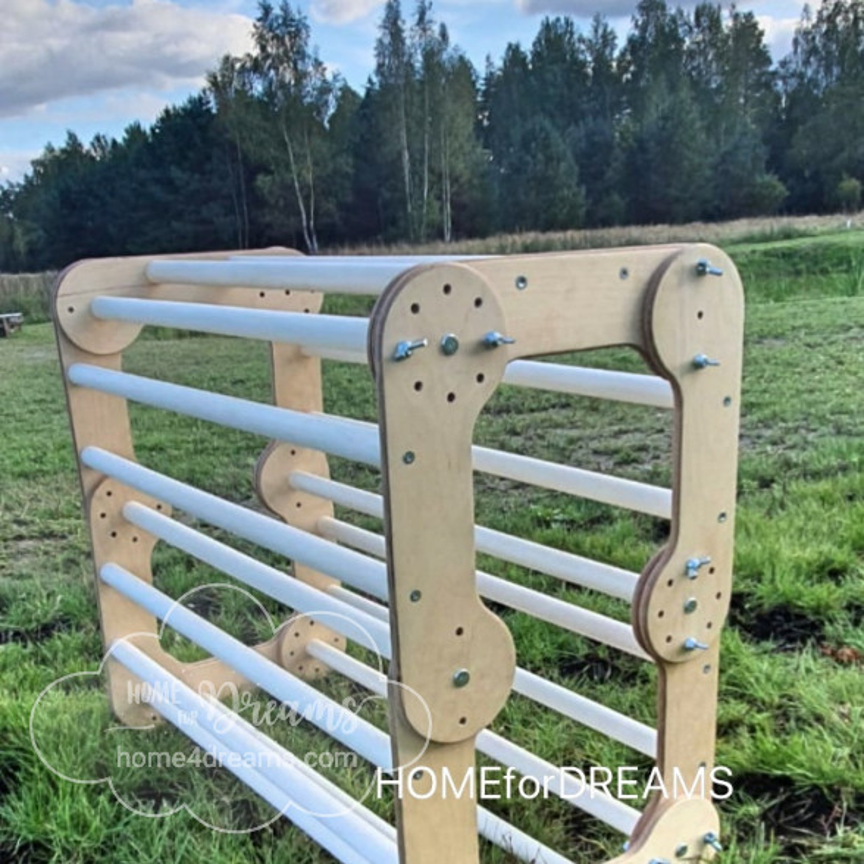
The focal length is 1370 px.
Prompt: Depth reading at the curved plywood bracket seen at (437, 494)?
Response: 122 cm.

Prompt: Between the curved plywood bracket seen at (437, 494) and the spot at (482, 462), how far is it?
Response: 44 cm.

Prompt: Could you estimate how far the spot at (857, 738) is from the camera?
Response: 174 cm.

